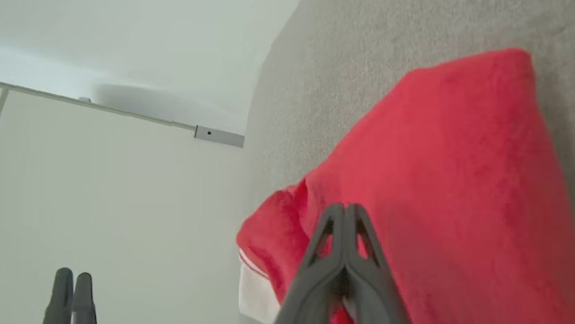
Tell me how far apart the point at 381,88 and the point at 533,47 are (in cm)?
10.3

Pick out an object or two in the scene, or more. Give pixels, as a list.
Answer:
- red cloth (461, 192)

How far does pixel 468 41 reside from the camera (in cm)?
13.6

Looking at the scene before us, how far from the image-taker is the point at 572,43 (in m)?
0.09

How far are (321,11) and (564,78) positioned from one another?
0.30 meters

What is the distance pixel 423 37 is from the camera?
0.17m

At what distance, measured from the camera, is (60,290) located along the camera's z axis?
0.28 meters

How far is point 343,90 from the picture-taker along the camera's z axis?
26.2cm

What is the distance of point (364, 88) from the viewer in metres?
0.23

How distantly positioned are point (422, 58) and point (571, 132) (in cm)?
9.1

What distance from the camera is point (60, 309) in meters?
0.26

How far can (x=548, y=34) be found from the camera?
0.10m

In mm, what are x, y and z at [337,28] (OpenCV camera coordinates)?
(43, -114, 301)

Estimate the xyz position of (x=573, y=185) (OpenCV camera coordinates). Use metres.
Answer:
(0.083, 0.006, 0.087)
